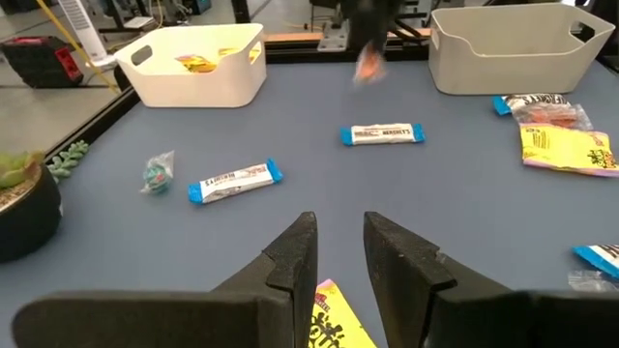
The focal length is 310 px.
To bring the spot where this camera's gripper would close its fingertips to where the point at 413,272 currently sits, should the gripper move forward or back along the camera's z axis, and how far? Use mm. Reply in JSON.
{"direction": "back", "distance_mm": 43}

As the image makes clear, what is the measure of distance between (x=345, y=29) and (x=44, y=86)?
10.825ft

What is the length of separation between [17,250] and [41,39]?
3329mm

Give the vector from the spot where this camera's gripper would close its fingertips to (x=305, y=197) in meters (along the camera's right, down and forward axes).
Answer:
(-0.017, 0.001, 0.196)

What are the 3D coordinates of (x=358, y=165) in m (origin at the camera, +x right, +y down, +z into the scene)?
(0.049, -0.012, 0.336)

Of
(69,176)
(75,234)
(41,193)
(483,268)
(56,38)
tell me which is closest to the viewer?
(483,268)

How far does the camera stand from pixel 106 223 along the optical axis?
30.1 centimetres

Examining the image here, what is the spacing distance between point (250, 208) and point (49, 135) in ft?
8.372

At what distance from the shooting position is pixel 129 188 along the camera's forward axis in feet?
1.110

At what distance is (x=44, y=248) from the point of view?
28.3cm

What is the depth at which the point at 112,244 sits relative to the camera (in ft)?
0.923

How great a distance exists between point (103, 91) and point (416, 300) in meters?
3.217

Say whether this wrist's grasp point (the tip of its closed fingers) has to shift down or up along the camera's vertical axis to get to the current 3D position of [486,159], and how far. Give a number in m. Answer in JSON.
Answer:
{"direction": "up", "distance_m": 0.038}

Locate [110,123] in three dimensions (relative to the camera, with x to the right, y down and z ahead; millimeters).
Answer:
(-291, -78, 449)

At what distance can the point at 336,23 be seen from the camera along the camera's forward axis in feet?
2.150

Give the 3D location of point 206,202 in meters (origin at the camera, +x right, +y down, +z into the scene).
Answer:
(-0.105, 0.025, 0.312)

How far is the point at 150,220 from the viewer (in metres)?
0.299

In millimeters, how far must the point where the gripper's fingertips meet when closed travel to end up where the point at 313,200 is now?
193

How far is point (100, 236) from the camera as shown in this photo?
289 millimetres

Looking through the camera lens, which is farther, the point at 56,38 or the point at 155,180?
the point at 56,38

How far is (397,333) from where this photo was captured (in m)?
0.078

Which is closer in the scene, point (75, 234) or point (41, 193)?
point (41, 193)

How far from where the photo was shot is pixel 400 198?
0.963 feet

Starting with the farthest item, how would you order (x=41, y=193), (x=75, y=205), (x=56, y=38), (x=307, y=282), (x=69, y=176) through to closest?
(x=56, y=38), (x=69, y=176), (x=75, y=205), (x=41, y=193), (x=307, y=282)

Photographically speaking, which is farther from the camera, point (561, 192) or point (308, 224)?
point (561, 192)

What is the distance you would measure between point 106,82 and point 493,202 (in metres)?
3.247

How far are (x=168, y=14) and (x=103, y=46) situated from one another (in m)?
1.152
